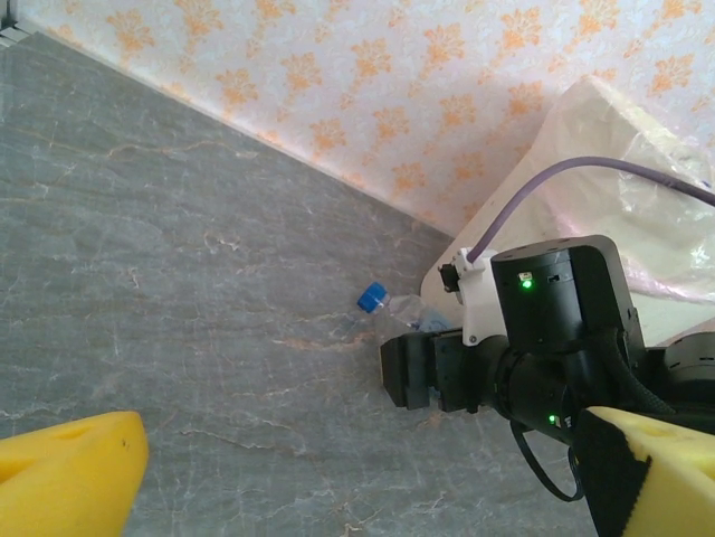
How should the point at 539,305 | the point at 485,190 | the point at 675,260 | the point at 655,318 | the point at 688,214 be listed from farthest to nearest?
the point at 485,190, the point at 655,318, the point at 675,260, the point at 688,214, the point at 539,305

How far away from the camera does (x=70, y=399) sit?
295mm

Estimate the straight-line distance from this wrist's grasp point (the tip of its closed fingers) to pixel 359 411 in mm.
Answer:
330

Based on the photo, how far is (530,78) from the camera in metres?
0.59

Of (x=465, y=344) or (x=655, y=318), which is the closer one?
(x=465, y=344)

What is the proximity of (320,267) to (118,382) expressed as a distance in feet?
0.81

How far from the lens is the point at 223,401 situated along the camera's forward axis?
35.0 cm

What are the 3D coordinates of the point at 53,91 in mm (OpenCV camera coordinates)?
(-323, -192, 470)

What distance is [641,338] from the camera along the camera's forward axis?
26.1 centimetres

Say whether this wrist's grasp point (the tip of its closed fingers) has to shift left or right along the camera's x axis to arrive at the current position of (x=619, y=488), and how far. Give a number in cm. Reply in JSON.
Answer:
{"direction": "right", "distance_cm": 4.7}

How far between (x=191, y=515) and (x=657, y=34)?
2.368ft

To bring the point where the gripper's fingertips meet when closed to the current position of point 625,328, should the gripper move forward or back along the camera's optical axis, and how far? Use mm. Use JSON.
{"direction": "forward", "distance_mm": 141}

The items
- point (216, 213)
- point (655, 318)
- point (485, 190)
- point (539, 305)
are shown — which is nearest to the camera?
point (539, 305)

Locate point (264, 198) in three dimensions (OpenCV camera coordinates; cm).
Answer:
(-10.7, -8.7, 53.7)

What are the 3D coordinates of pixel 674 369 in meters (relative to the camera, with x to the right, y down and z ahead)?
(0.170, 0.053, 0.229)

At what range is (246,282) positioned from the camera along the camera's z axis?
43.9 cm

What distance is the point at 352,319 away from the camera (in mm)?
483

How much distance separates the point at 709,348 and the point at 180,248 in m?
0.41

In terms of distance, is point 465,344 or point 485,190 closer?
point 465,344

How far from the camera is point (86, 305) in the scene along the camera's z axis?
341 millimetres

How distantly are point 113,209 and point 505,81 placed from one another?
511mm

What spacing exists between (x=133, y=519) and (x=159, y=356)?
11.6 cm

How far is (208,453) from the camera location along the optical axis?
318mm

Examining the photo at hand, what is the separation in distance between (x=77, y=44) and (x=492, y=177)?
60.3 centimetres

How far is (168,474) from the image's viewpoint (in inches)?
11.67

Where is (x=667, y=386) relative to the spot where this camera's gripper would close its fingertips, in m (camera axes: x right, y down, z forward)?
(0.160, 0.025, 0.129)
